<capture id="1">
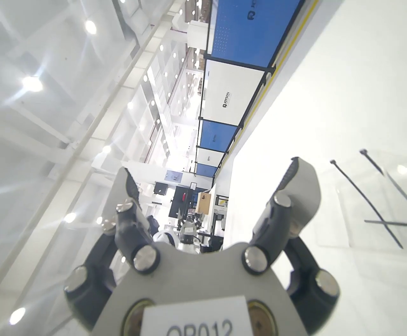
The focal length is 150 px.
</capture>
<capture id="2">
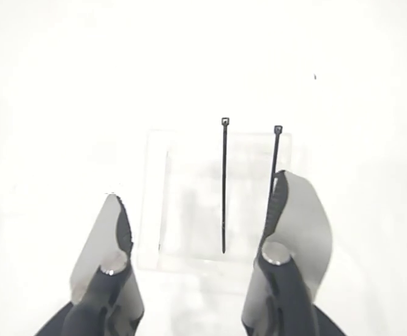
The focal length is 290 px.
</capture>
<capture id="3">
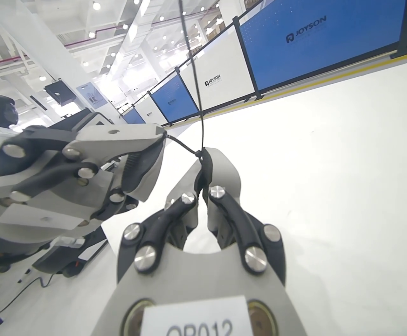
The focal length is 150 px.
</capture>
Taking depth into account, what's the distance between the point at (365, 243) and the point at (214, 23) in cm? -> 1001 cm
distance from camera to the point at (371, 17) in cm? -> 129 cm
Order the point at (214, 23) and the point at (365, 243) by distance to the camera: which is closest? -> the point at (365, 243)
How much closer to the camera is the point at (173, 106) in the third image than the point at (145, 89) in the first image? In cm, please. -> 431 cm
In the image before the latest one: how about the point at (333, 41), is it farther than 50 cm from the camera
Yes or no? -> no
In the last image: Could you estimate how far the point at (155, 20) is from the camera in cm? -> 659 cm
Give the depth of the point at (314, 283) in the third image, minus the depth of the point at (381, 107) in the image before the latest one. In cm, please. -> -8 cm
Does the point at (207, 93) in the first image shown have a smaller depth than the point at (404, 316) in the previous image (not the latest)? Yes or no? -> no
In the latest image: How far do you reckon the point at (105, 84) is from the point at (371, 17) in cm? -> 871 cm
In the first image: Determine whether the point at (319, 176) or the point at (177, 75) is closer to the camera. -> the point at (319, 176)
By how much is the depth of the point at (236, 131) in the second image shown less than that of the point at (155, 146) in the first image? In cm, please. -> 875 cm
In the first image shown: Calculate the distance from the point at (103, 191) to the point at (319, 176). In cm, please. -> 802 cm
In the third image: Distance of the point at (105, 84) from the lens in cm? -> 675 cm
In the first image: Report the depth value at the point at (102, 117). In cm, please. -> 624 cm
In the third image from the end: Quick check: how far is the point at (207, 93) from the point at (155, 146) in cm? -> 699 cm
